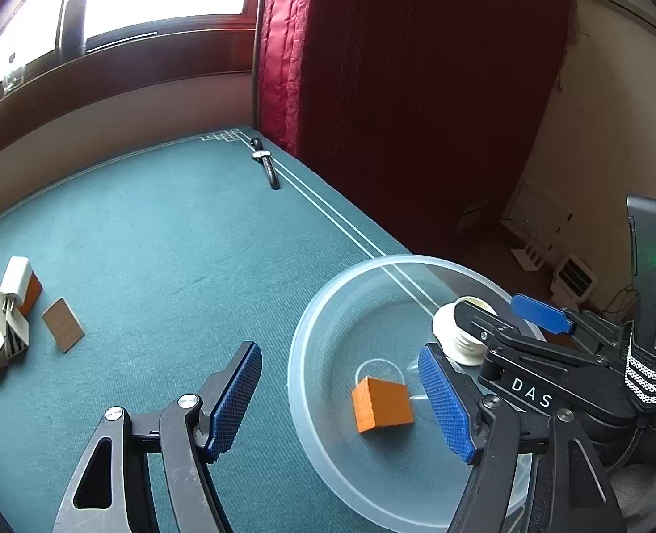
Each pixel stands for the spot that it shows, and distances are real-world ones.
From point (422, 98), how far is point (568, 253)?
163.2 centimetres

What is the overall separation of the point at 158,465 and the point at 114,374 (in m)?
0.077

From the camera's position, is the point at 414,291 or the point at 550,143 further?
the point at 550,143

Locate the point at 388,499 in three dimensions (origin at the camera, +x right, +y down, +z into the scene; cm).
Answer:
(3.4, 13.6, 11.5)

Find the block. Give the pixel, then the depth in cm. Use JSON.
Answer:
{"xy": [383, 404], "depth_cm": 14.3}

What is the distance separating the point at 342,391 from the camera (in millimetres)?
177

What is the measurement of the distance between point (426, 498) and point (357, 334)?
138mm

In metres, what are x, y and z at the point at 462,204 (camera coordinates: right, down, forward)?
(0.518, -0.244, 0.959)

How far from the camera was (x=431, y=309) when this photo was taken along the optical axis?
0.799 ft

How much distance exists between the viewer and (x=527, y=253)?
156.6 centimetres

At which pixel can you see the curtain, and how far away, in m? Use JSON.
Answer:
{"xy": [381, 81], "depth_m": 0.410}

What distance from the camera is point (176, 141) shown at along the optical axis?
0.446 m

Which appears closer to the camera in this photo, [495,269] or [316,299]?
[316,299]

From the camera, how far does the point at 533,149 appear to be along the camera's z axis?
130.8 centimetres

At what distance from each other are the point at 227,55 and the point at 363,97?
32.9 centimetres

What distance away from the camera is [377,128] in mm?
478

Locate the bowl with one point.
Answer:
(320, 421)

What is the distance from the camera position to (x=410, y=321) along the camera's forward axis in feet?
0.753

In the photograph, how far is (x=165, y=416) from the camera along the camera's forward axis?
63 mm
